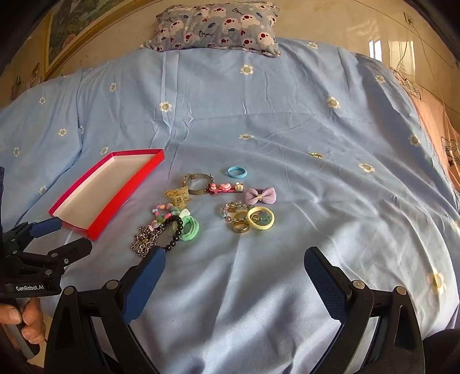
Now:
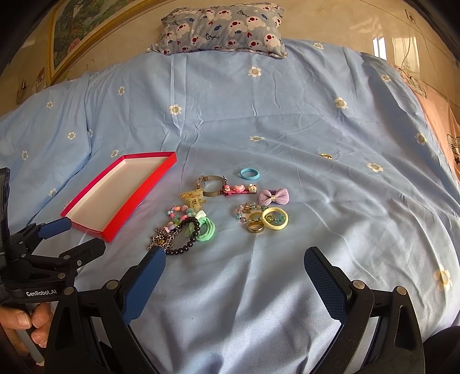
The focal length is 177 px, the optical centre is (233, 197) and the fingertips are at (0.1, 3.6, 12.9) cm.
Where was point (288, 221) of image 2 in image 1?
[274, 221]
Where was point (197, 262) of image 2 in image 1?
[179, 262]
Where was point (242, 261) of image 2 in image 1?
[225, 262]
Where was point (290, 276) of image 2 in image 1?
[275, 278]
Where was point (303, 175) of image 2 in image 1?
[292, 174]
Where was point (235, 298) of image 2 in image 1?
[216, 300]
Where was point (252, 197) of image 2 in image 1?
[238, 195]
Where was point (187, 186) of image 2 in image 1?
[173, 184]
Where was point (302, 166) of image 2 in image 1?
[292, 165]
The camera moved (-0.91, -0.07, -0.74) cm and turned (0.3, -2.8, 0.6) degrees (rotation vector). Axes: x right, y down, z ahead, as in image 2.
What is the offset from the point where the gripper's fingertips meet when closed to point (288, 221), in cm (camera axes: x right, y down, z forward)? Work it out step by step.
Match in image 1: (274, 221)
Lens distortion: small
With the camera's turn undone = (274, 221) rotated by (-0.3, 2.8, -0.6) degrees = (284, 222)
Disparity in x = 284 − 288 = -4 px, too small to triangulate
Depth ≈ 23.8 cm
Right of the camera ≈ 7.6 cm
Down from the camera ≈ 3.4 cm
From the fingertips = (right, down, depth) − fingertips = (7.6, 3.4, 23.8) − (0.1, 3.6, 12.9) = (7.5, -0.2, 10.9) cm
Between the fingers? no
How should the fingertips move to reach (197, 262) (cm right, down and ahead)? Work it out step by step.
Match in image 1: (179, 262)
Lens distortion: small
With the camera's turn undone = (179, 262) rotated by (-0.3, 2.8, -0.6) degrees = (189, 263)
Disparity in x = 189 − 197 = -8 px, too small to triangulate
Depth ≈ 19.3 cm
Right of the camera ≈ -4.3 cm
Down from the camera ≈ 7.6 cm
From the fingertips = (right, down, depth) − fingertips = (-4.3, 7.6, 19.3) − (0.1, 3.6, 12.9) = (-4.4, 4.0, 6.4) cm
Between the fingers? no
